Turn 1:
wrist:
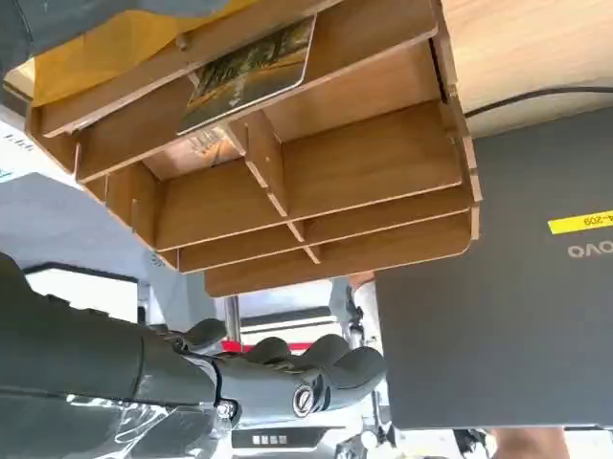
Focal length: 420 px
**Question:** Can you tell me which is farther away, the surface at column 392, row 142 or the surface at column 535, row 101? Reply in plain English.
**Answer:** I think the surface at column 535, row 101.

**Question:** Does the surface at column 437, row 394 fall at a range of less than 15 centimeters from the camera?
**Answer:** no

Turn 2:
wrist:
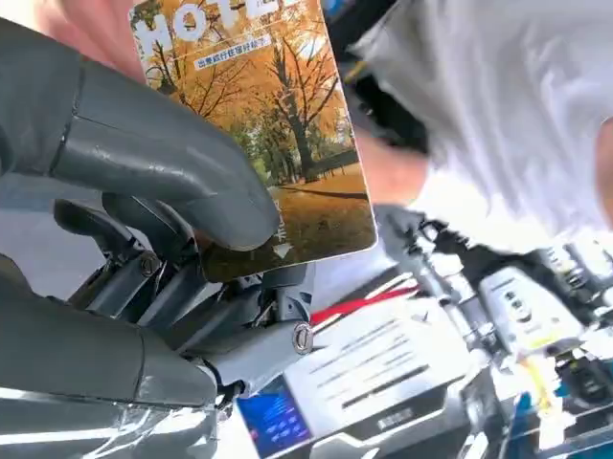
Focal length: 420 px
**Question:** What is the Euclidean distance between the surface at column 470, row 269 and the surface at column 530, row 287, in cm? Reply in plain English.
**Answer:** Somewhere around 22.9 centimeters.

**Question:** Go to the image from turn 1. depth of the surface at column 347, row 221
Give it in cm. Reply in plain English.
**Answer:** 25.6 centimeters or so.

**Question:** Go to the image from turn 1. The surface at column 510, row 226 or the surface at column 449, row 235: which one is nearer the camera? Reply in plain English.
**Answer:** The surface at column 449, row 235 is closest.

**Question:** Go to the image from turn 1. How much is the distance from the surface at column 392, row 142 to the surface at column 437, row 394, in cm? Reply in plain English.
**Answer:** Around 19.2 centimeters.

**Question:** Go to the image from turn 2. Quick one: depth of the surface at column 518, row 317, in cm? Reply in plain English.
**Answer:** The surface at column 518, row 317 sits about 170.7 centimeters away.

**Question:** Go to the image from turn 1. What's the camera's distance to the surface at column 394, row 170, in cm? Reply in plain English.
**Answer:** Maybe 23.0 centimeters.

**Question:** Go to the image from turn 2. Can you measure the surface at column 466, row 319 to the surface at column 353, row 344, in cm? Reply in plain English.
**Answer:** roughly 449.2 centimeters

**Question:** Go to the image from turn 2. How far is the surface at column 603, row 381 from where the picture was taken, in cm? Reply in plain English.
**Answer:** I'd estimate 172.2 centimeters.

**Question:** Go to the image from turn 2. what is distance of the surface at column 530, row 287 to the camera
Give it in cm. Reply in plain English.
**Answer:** About 169.8 centimeters from the camera.

